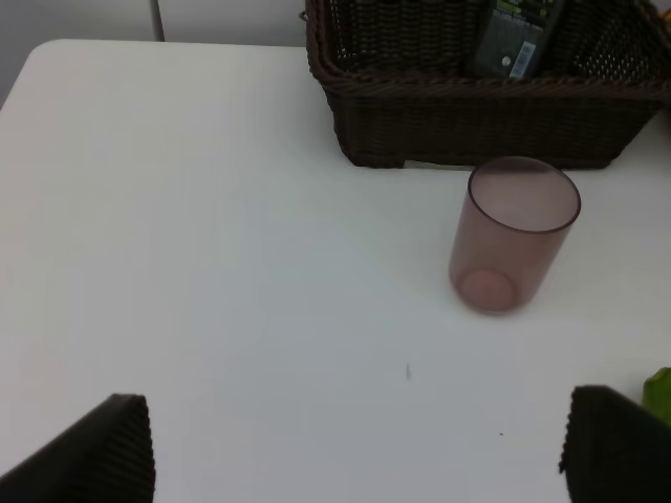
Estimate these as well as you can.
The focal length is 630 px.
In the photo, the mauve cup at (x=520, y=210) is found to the right of the gripper.
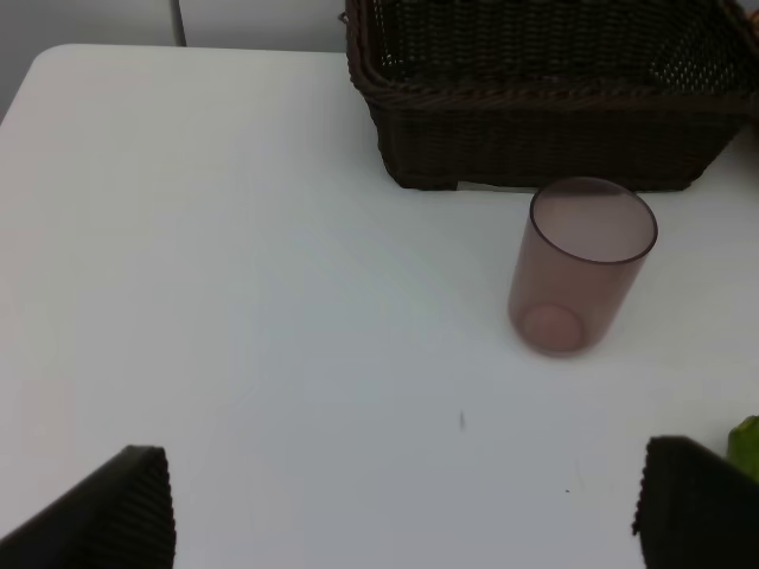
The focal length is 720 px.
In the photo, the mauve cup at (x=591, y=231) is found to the right of the gripper.
